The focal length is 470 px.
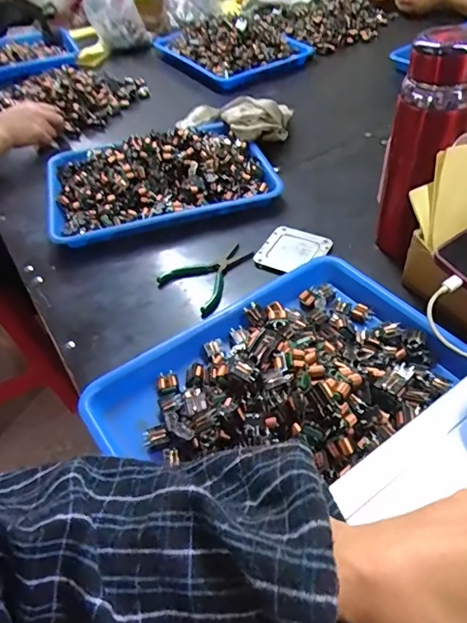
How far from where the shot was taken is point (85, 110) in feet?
3.041

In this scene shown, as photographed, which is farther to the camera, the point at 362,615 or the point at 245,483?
the point at 245,483

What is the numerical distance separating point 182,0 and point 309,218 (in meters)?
0.998

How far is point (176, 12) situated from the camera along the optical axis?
4.288ft

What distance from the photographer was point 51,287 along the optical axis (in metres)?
0.604

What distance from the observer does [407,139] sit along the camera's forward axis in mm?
502

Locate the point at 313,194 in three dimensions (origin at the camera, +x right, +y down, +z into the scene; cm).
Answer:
(11.8, -17.1, 69.3)

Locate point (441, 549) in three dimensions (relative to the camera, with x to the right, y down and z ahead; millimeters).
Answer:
(81, 92, 183)

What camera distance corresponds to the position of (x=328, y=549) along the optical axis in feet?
0.592

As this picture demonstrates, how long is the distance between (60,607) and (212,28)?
45.11 inches

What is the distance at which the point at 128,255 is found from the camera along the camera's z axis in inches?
24.88

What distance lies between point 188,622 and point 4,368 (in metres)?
1.349

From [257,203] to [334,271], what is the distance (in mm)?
191

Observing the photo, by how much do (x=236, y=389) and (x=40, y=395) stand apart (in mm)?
1044

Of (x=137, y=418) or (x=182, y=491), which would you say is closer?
(x=182, y=491)

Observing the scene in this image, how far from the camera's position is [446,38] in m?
0.455

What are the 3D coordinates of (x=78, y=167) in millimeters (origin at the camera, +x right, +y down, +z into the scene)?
(-242, -225, 736)

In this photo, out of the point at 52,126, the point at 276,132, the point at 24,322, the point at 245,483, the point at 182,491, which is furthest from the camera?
the point at 24,322

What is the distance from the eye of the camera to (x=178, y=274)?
602 millimetres

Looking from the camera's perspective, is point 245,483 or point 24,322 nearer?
point 245,483

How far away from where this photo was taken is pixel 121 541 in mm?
213

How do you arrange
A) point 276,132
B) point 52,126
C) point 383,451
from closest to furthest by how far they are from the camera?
1. point 383,451
2. point 276,132
3. point 52,126

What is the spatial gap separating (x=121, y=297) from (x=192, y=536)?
0.418 metres
